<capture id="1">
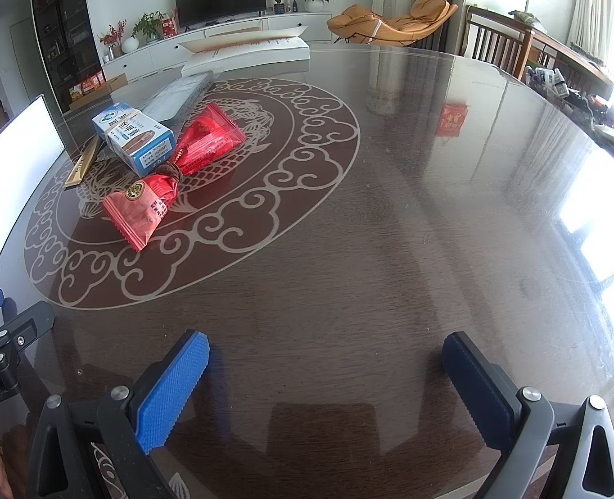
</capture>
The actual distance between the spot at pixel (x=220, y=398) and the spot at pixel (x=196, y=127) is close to 17.9 centimeters.
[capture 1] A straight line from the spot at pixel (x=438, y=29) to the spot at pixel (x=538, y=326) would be 268.6 centimeters long.
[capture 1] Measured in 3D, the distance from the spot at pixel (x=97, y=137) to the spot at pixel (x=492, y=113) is 48.2 centimeters.
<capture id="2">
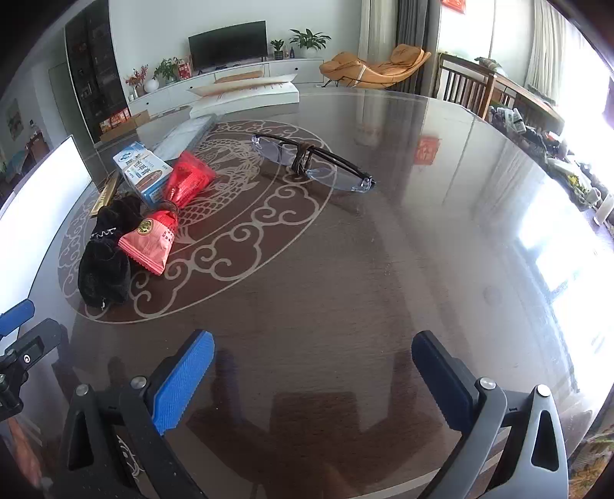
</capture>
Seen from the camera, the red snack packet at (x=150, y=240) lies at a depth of 14.2 centimeters.
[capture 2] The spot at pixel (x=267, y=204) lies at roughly 18.8 centimeters from the camera.
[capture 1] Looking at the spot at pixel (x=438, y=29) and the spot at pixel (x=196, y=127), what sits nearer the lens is the spot at pixel (x=196, y=127).
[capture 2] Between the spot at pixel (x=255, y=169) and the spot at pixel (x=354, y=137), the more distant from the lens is the spot at pixel (x=354, y=137).
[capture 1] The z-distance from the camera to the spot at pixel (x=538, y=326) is 10.7 centimeters.
